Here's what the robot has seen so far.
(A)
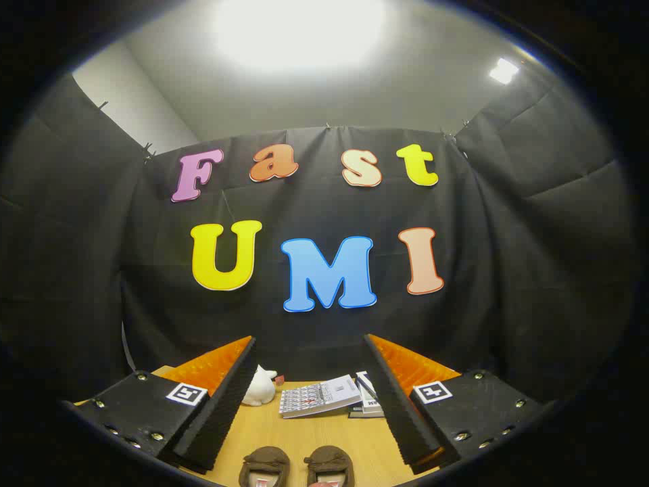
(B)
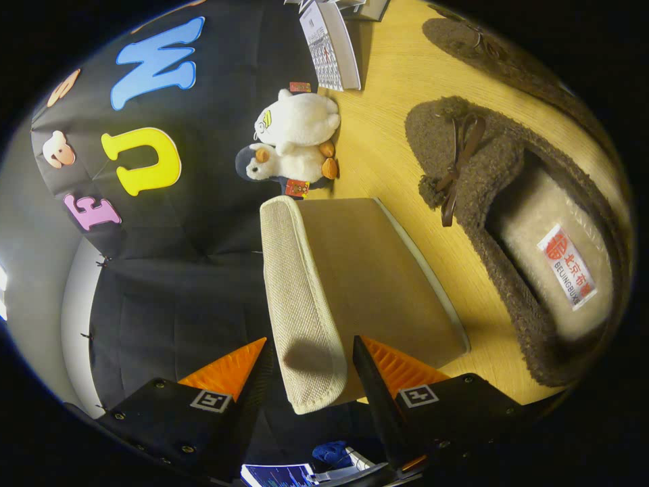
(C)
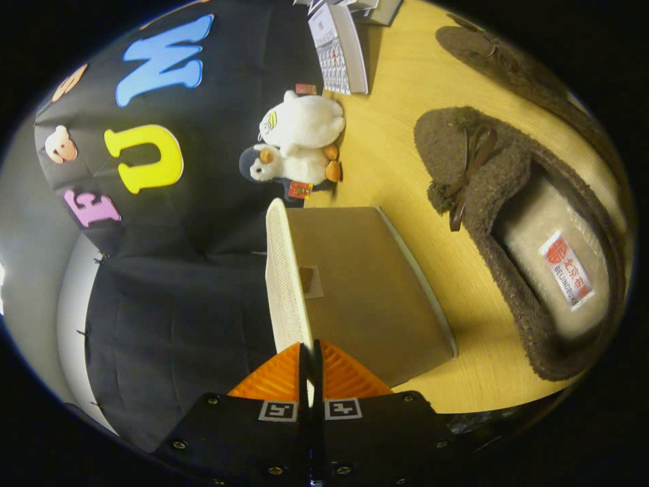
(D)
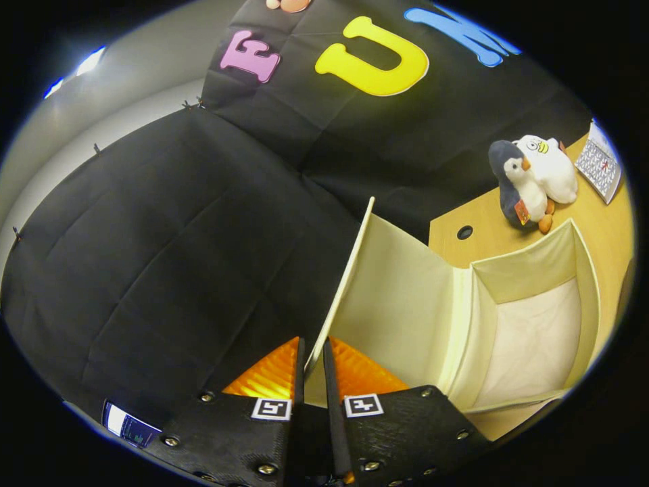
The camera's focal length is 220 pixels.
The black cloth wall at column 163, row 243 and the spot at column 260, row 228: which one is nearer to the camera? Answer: the black cloth wall at column 163, row 243
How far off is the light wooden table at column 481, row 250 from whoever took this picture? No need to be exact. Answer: 0.48 metres
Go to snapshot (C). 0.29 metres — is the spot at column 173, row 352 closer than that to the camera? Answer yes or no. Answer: no
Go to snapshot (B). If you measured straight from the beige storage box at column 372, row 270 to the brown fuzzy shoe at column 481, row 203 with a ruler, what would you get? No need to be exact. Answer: 0.14 metres
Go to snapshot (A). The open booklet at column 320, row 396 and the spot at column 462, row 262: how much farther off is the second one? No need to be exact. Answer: 0.34 metres
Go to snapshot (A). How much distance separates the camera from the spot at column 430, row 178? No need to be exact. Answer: 0.95 metres
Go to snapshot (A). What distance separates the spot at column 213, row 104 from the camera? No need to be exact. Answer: 1.79 metres
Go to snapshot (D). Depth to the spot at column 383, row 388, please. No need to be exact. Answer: 0.08 metres
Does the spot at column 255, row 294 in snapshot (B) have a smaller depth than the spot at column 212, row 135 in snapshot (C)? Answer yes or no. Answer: no
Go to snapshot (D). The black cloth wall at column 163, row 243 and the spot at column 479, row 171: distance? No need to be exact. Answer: 0.99 metres
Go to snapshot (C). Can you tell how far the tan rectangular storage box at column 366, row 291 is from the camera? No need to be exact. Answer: 0.20 metres
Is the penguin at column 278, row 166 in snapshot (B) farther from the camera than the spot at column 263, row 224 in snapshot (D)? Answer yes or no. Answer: no
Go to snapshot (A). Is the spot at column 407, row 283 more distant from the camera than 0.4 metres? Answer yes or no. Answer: yes
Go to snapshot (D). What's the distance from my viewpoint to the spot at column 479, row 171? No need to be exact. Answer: 0.55 metres
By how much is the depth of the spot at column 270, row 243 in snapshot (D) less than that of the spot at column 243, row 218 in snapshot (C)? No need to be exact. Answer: 0.20 metres
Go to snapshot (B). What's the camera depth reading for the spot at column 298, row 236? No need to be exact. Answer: 0.20 metres
